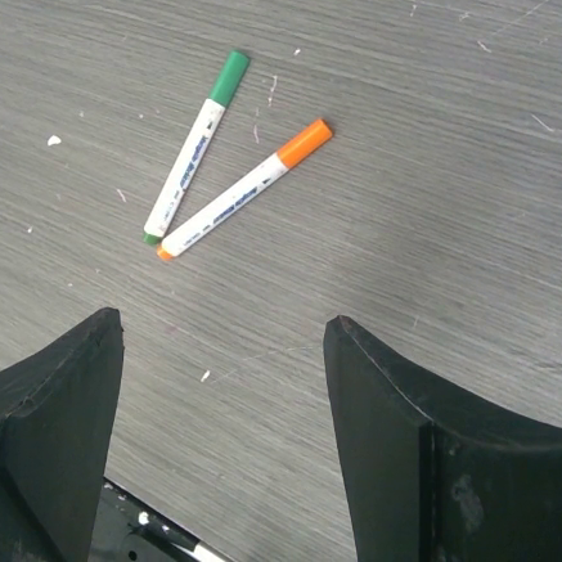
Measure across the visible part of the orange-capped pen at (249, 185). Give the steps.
Physical size ≈ 12.3 cm
Edges: (159, 256), (327, 126)
Size in the image = √((327 - 159)² + (256 - 126)²) = 212 px
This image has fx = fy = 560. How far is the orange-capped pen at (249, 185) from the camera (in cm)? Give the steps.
Depth = focal length × physical size / size in the image = 560 × 12.3 / 212 = 32.5 cm
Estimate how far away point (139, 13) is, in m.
0.345
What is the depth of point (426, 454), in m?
0.072
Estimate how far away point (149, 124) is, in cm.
34.4
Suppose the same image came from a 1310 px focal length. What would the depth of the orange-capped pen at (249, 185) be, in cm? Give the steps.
Depth = focal length × physical size / size in the image = 1310 × 12.3 / 212 = 76.0 cm
